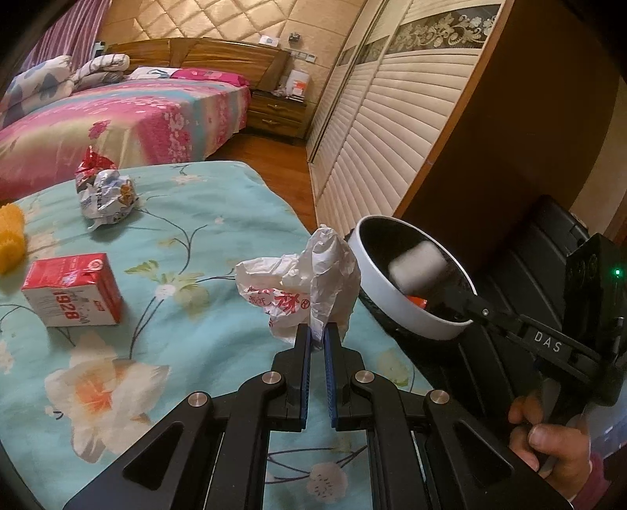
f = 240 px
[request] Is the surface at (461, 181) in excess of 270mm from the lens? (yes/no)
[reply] Yes.
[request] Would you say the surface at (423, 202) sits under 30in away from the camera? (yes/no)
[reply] Yes.
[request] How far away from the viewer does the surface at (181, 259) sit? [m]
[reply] Approx. 0.208m.
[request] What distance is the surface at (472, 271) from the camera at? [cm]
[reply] Approx. 57.5cm.
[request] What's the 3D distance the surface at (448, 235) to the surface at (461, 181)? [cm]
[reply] Approx. 13.6cm.
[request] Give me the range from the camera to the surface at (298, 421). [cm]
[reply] Approx. 6.5cm.
